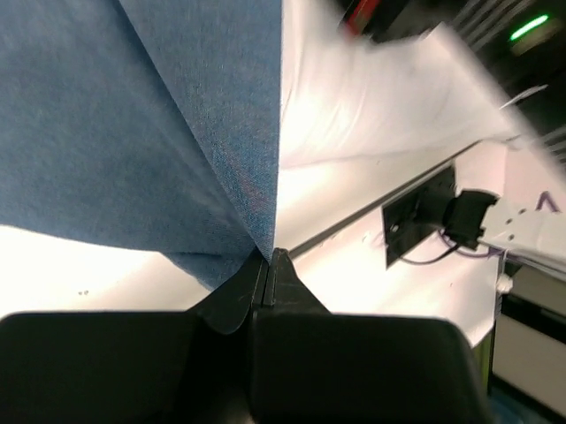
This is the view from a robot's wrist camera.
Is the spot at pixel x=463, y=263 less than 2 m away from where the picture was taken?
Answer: Yes
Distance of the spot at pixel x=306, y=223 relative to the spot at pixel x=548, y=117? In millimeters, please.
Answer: 354 mm
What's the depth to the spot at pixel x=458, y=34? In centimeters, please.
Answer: 14.4 cm
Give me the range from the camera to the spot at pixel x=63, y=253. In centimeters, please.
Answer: 32.1 cm
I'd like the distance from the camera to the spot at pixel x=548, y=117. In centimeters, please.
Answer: 13.5 cm
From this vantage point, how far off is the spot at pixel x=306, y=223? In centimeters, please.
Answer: 47.8 cm
